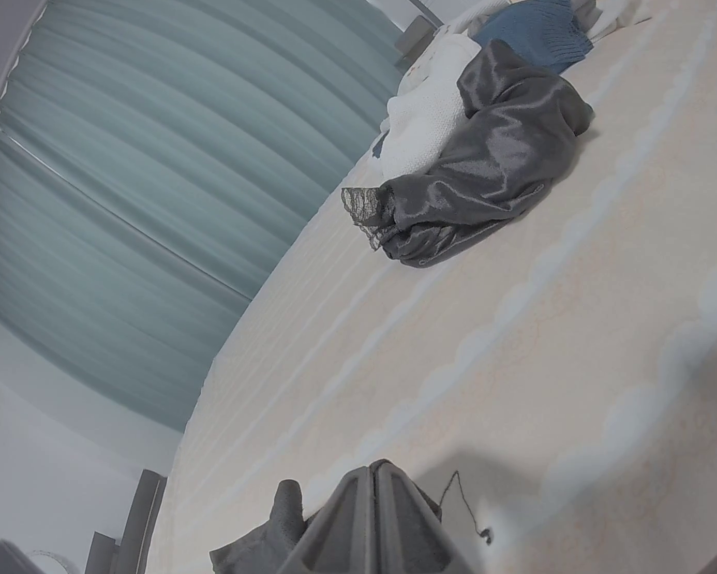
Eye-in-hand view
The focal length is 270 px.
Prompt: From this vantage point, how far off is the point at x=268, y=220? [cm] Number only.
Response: 145.0

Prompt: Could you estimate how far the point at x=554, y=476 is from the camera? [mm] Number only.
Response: 65

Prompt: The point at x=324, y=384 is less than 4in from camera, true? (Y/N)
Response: N

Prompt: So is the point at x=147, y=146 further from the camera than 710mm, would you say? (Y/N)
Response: Y

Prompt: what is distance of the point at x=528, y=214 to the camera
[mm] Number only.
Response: 154

